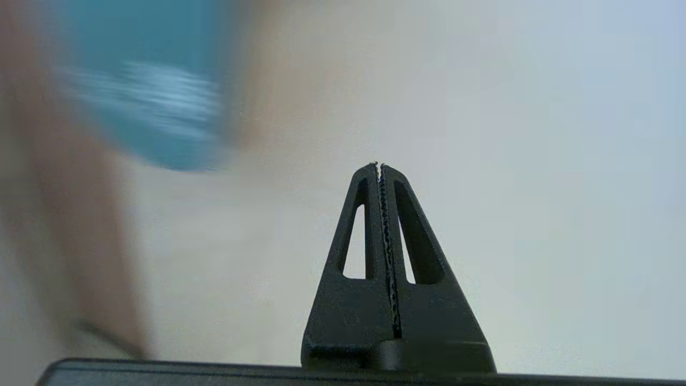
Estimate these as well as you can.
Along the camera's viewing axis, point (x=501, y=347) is 28.5 centimeters out.
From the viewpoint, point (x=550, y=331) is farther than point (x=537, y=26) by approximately 11.6 centimeters.
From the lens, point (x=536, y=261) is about 22.1 centimeters away.
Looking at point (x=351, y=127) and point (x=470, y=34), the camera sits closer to point (x=470, y=34).
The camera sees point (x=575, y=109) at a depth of 16.0 centimeters.
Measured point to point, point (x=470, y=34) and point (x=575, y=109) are 6.2 centimeters apart.
